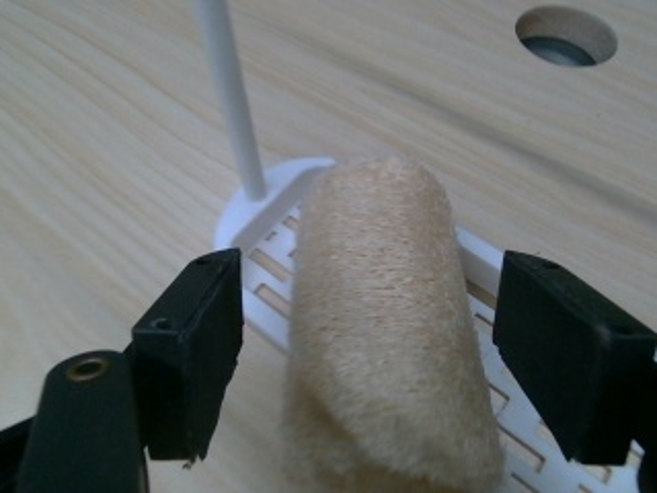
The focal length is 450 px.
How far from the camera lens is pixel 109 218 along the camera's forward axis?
0.172 meters

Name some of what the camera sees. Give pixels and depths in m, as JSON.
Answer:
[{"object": "rolled towel", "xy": [384, 329], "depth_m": 0.097}]

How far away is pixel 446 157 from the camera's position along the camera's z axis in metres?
0.188

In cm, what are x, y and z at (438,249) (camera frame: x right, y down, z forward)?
(2.7, 0.1, 10.9)

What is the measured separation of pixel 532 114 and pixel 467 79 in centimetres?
3.5

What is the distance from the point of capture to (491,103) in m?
0.204

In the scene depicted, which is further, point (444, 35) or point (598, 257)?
point (444, 35)

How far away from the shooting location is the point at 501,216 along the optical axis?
0.567 feet

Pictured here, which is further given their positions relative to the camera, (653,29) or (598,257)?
(653,29)

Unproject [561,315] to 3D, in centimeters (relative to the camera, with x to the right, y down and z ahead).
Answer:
(4.0, 1.2, 7.7)

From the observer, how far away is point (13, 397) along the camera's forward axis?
139 mm

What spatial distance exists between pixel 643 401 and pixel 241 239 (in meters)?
0.118

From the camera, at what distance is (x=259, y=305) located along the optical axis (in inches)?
5.85

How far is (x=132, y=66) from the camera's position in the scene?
0.714ft

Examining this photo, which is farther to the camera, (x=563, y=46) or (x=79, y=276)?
(x=563, y=46)

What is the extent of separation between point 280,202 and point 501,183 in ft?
0.296

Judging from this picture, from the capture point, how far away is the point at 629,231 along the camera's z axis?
170 millimetres

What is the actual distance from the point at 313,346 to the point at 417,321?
0.079 feet
